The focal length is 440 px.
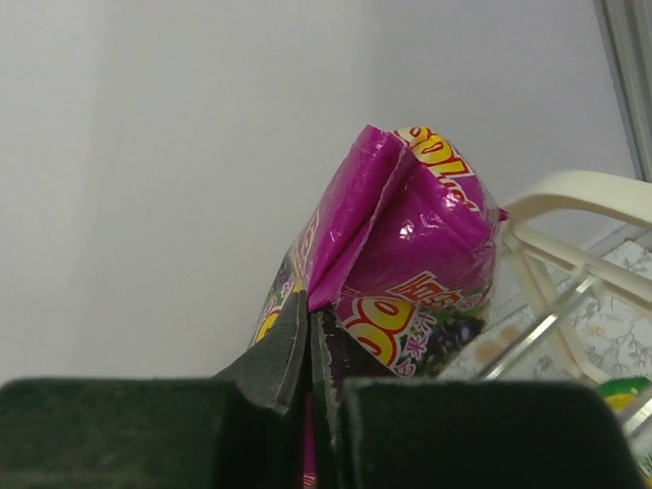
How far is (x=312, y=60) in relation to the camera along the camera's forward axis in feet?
1.497

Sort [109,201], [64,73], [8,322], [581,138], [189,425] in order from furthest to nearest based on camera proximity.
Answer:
[581,138], [8,322], [109,201], [64,73], [189,425]

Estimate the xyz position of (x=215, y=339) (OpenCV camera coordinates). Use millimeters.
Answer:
(-153, 131, 601)

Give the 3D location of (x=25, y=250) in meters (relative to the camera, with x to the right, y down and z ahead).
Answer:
(-0.338, 0.006, 0.481)

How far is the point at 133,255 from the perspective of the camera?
51.2 centimetres

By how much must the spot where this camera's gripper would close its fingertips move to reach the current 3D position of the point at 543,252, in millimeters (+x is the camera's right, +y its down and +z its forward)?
(129, -16, 105)

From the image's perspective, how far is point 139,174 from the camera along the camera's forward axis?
0.470m

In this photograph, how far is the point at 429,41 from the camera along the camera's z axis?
473mm

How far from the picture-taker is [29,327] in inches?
20.73

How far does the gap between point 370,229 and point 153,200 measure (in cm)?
41.6

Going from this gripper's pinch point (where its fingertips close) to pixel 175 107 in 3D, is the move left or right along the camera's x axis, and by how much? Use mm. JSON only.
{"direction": "left", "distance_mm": 148}

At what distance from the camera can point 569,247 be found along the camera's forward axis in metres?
0.240

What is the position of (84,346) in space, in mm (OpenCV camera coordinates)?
(-315, 133, 557)

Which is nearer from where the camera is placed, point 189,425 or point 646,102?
point 189,425

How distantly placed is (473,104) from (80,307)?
0.531m

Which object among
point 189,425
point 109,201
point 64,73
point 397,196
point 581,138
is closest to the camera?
point 189,425

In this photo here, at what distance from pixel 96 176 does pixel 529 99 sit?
50.4 centimetres

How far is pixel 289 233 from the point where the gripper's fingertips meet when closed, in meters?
0.402

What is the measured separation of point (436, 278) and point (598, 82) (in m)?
0.539

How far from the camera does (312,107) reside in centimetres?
47.9

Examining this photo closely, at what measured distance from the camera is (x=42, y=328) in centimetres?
53.1

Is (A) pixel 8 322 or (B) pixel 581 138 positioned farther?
(B) pixel 581 138

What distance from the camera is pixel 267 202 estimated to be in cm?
51.9

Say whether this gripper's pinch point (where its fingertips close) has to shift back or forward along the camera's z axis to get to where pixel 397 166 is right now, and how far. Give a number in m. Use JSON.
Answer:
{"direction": "back", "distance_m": 0.021}

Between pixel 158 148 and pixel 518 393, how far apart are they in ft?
1.584

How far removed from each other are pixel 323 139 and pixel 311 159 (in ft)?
0.088

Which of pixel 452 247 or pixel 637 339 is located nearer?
pixel 452 247
